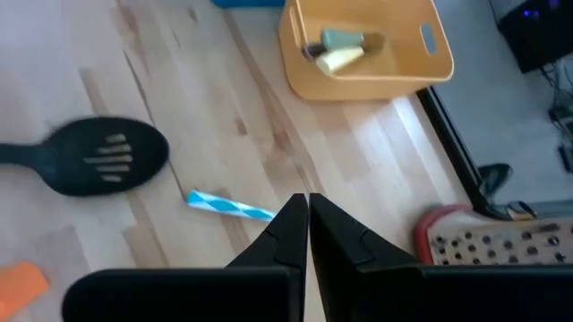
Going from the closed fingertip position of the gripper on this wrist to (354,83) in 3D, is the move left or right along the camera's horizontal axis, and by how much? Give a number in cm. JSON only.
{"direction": "right", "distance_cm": 6.1}

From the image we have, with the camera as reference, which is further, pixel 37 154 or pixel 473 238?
pixel 473 238

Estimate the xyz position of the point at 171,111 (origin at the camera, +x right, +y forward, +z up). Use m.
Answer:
(-0.114, 0.294, 0.048)

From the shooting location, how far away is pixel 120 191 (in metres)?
0.242

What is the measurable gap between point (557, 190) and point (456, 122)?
92.5 centimetres

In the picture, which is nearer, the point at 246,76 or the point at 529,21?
the point at 246,76

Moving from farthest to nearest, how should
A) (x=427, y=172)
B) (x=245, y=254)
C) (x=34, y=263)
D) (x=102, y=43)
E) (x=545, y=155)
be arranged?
(x=545, y=155) > (x=427, y=172) > (x=102, y=43) > (x=34, y=263) > (x=245, y=254)

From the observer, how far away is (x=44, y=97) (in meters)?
0.255

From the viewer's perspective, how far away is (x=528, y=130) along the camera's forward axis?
78.95 inches

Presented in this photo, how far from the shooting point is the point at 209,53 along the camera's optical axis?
326mm

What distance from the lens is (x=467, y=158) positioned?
16.37 inches

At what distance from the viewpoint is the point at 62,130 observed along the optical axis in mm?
243

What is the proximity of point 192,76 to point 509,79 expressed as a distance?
252.1 cm

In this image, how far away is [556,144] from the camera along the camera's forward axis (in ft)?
6.819

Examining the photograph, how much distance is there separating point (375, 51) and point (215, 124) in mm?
262

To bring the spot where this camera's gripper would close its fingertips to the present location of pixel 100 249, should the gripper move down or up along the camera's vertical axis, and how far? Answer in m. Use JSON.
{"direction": "down", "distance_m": 0.058}

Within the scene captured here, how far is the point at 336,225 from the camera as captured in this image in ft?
0.255

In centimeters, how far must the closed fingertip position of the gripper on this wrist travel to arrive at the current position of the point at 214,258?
19.5

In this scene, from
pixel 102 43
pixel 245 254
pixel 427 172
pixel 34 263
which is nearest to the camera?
pixel 245 254

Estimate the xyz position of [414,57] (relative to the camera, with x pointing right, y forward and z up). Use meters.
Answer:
(0.177, 0.397, 0.138)

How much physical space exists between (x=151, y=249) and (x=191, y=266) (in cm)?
3.8

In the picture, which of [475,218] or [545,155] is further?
[545,155]

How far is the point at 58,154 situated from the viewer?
9.41 inches

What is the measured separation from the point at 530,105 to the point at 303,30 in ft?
8.319

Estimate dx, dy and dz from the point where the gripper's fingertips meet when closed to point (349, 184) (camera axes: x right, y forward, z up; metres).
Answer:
(0.067, 0.240, -0.013)

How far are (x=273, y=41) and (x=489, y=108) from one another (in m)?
2.069

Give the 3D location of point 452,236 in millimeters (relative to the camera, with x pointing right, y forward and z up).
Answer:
(181, 312, -84)
